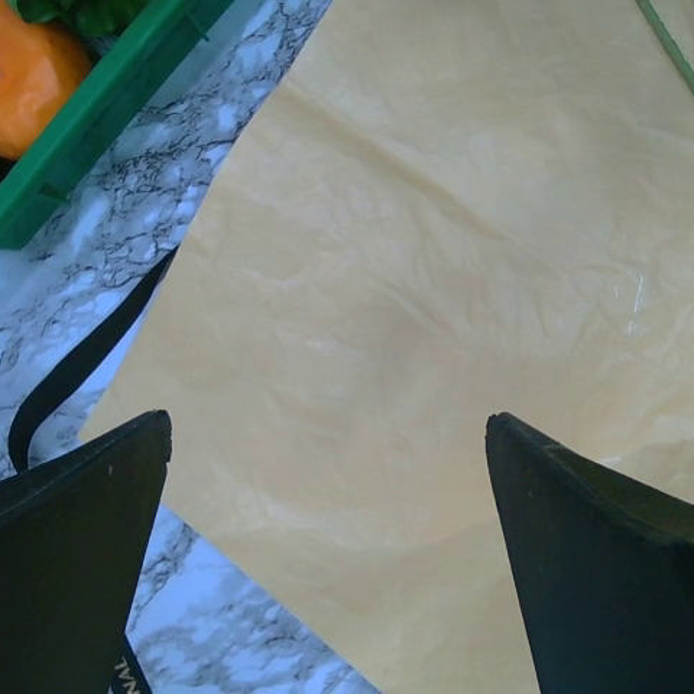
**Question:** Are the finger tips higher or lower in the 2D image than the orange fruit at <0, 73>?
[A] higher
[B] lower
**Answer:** B

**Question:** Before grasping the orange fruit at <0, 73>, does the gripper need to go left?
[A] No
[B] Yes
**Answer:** B

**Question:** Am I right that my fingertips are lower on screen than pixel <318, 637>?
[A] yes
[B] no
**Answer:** B

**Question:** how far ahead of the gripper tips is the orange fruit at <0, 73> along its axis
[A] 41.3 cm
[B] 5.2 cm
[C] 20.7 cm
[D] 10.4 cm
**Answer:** C

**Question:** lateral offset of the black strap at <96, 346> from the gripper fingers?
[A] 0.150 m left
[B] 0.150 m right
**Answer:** A

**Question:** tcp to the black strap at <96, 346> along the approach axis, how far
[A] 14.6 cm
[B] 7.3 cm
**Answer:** A

